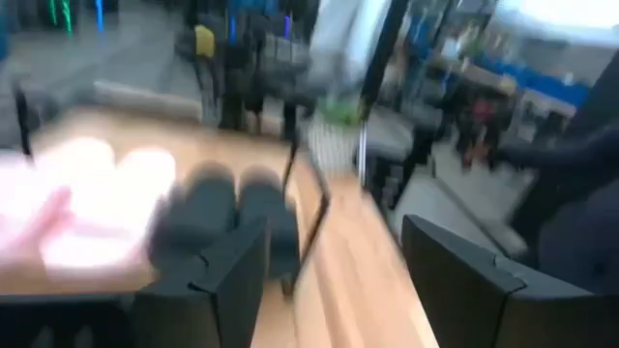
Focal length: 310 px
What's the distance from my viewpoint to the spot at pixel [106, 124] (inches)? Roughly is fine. Roughly 33 in from the viewpoint.
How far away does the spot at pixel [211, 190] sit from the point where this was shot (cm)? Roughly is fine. The depth is 52 cm.
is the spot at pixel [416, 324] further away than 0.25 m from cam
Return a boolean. true
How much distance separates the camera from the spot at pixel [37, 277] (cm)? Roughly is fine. Estimated at 36 cm.
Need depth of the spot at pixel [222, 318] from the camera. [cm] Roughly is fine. Somewhere near 6 cm.
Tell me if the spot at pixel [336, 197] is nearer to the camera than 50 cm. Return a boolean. false
